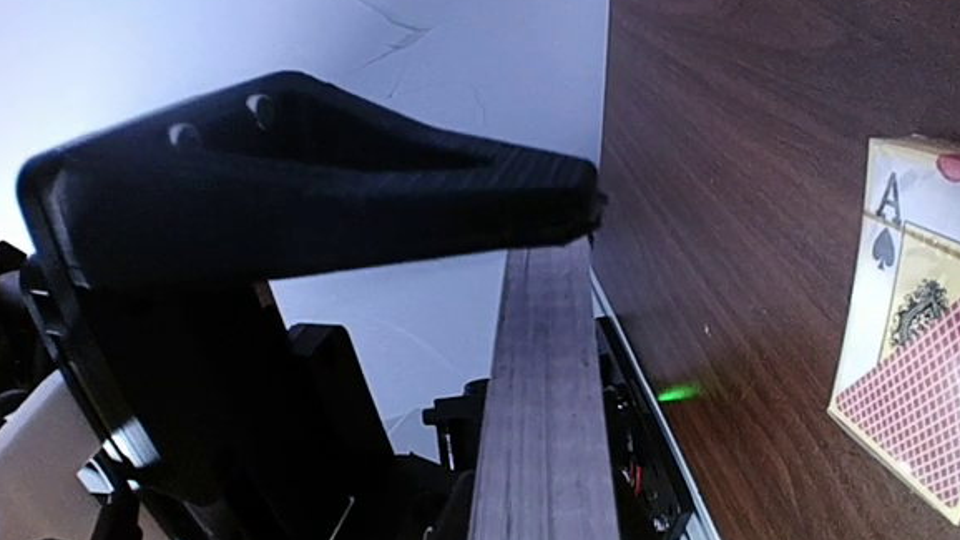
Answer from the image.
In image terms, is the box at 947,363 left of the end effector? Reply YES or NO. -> NO
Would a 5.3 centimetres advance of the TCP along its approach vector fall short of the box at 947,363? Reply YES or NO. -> NO
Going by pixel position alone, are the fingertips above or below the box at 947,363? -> below
